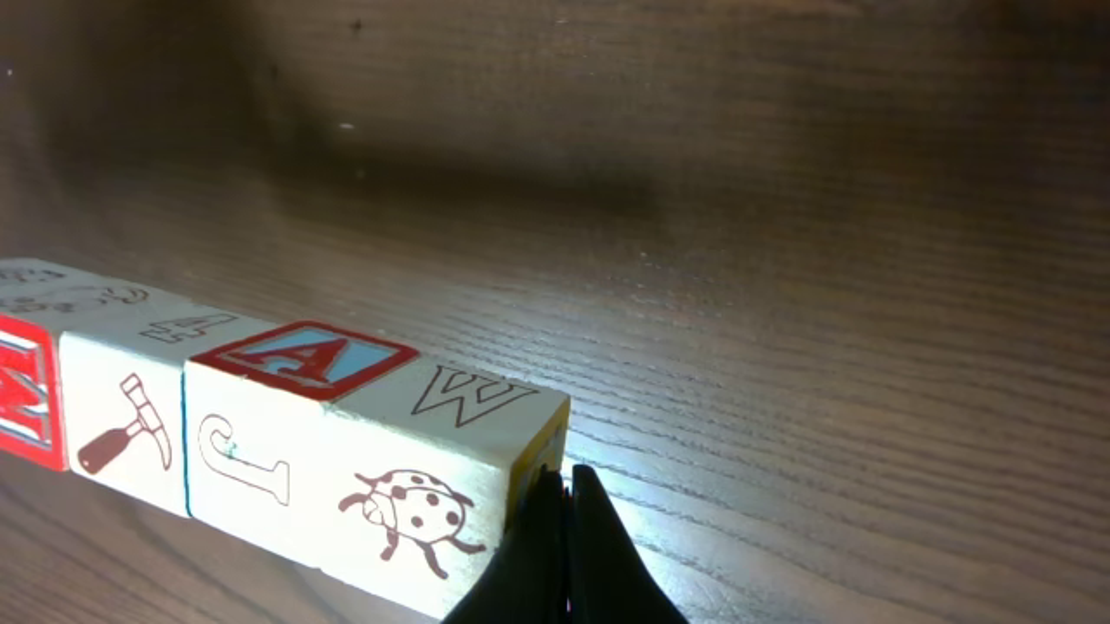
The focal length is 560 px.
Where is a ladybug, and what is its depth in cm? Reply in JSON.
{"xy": [413, 505], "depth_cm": 8.6}
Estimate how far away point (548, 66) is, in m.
0.182
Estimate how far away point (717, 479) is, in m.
0.180
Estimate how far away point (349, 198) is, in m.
0.205
